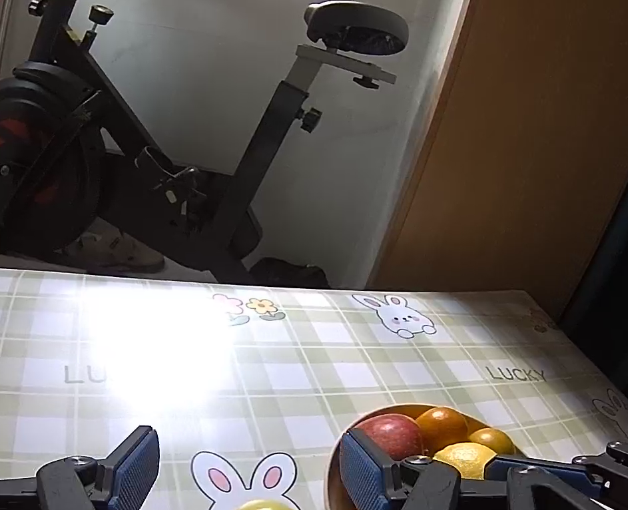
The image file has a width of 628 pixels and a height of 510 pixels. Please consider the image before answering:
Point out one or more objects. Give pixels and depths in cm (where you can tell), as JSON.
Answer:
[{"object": "lemon", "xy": [463, 458]}, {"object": "exercise bike", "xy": [150, 156], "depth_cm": 85.9}, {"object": "red apple", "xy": [390, 429], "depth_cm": 30.0}, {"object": "tan bowl", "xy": [334, 491]}, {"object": "wooden panel", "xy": [557, 88], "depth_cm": 61.3}]

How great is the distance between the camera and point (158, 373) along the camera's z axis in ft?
1.211

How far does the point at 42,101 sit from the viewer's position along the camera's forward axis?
1005mm

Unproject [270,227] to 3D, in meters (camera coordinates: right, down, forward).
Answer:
(-0.127, -0.081, 1.449)

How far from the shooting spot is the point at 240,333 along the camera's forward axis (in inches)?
17.56

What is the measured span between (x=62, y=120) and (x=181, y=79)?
375 mm

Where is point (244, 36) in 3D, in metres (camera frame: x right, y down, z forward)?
(-0.165, -0.576, 1.212)

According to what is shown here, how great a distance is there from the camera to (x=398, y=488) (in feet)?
0.328

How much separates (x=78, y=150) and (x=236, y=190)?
0.385m

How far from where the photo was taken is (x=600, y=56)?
58.2 cm

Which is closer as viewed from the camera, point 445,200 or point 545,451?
point 545,451

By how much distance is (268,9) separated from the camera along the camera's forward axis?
1.172 m

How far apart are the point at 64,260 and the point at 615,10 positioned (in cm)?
131.3

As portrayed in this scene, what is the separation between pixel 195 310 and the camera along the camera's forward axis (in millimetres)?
456

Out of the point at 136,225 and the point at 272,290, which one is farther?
the point at 136,225

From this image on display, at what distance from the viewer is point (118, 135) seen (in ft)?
3.430

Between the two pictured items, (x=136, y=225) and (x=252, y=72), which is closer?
(x=136, y=225)

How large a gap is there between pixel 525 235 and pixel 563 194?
0.286ft
